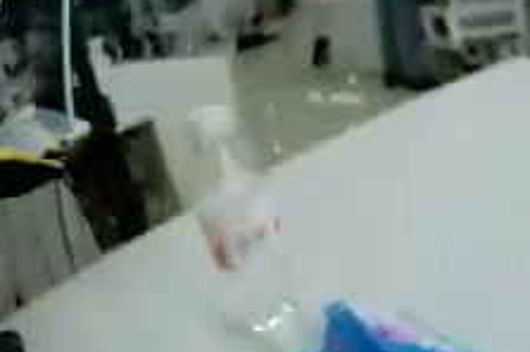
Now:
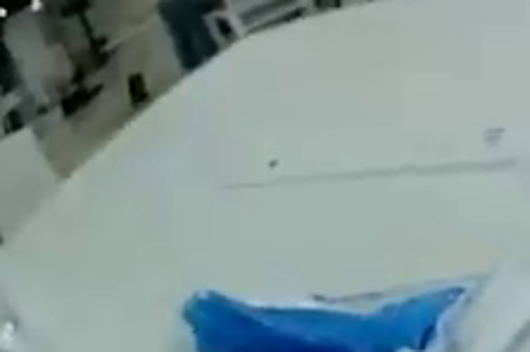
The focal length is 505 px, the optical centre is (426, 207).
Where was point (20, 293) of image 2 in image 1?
[287, 271]
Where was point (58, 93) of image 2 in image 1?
[236, 28]
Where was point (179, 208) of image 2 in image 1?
out of view
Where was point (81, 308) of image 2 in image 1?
[423, 335]
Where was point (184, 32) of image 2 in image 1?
[390, 14]
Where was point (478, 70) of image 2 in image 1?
out of view
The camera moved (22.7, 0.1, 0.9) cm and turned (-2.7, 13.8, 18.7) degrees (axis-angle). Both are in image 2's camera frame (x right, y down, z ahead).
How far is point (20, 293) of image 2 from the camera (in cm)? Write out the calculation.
Match in image 1: (287, 271)
Lens distortion: too large to triangulate
Estimated depth ≈ 40.5 cm
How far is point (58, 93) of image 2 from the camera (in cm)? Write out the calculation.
Match in image 1: (236, 28)
Lens distortion: too large to triangulate
Estimated depth ≈ 390.4 cm
